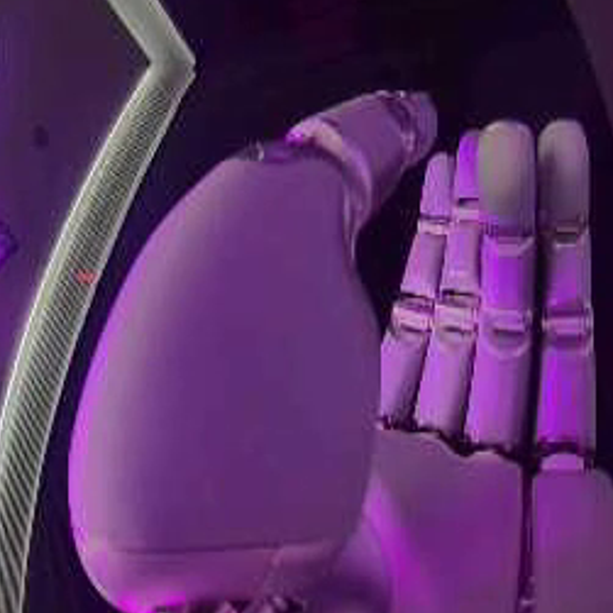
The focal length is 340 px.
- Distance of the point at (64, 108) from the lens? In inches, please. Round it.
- It's roughly 43 inches from the lens.
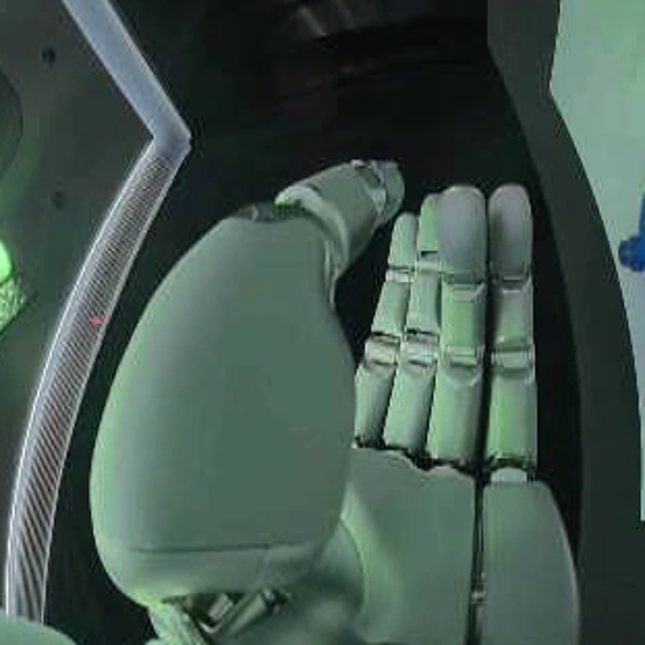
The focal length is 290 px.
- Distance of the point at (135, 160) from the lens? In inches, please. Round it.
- It's roughly 47 inches from the lens.
